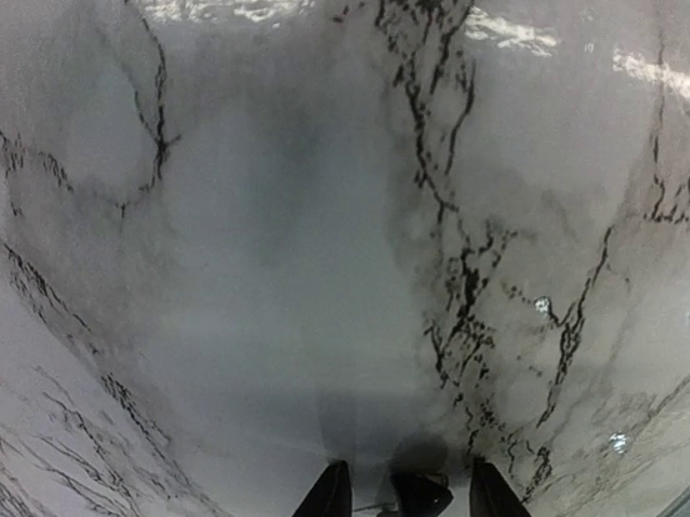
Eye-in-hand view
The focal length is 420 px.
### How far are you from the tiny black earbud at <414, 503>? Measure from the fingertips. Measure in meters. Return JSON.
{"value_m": 0.005}

